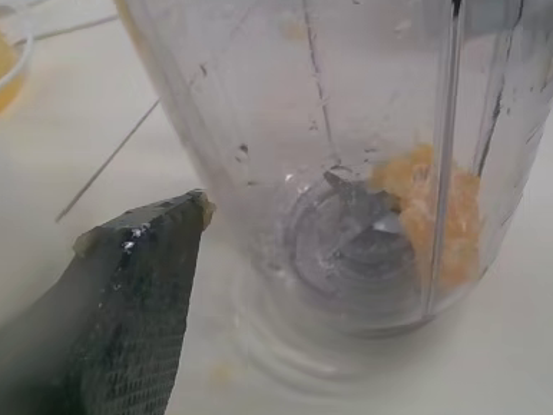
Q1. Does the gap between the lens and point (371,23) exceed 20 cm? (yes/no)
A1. no

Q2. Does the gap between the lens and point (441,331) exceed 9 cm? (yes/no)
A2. yes

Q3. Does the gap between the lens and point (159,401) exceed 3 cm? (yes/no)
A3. yes

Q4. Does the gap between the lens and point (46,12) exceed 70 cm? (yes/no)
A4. no

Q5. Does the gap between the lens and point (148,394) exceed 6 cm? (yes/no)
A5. yes

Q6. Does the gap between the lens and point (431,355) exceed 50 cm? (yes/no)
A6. no

